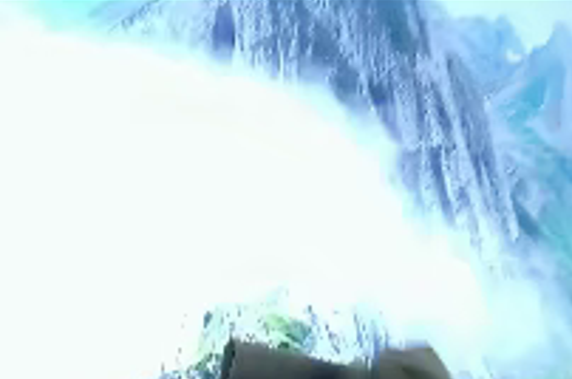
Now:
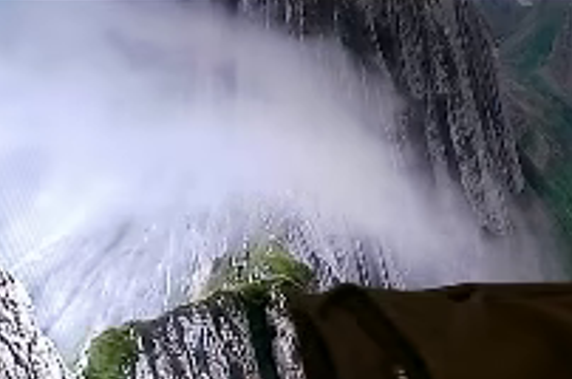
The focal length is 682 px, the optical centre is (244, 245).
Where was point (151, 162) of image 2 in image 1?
[144, 219]
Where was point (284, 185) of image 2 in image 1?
[274, 239]
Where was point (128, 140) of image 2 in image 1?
[123, 198]
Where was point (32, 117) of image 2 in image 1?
[31, 178]
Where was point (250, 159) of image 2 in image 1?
[241, 215]
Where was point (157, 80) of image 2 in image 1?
[151, 141]
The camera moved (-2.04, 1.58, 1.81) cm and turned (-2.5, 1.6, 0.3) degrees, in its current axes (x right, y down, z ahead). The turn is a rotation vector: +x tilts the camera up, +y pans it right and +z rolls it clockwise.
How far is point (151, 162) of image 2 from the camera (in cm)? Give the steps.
In image 1: (144, 219)
Lens distortion: small
Without the rotation = (144, 219) rotated by (2.5, -1.6, -0.3) degrees = (124, 190)
Parallax in y = 190 - 162 = 28 px
Pixels from centre = 190 - 245 = -55 px
Depth = (focal length * move down - pixels from centre * move ahead) / parallax = (682 * 1.58 - (-55) * 1.81) / 28 = (1077.56 - (-99.55)) / 28 = 1177.11 / 28 = 42.0 cm
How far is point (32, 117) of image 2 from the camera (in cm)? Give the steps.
In image 1: (31, 178)
Lens distortion: small
Without the rotation = (31, 178) rotated by (2.5, -1.6, -0.3) degrees = (8, 148)
Parallax in y = 148 - 117 = 31 px
Pixels from centre = 148 - 245 = -97 px
Depth = (focal length * move down - pixels from centre * move ahead) / parallax = (682 * 1.58 - (-97) * 1.81) / 31 = (1077.56 - (-175.57)) / 31 = 1253.13 / 31 = 40.4 cm
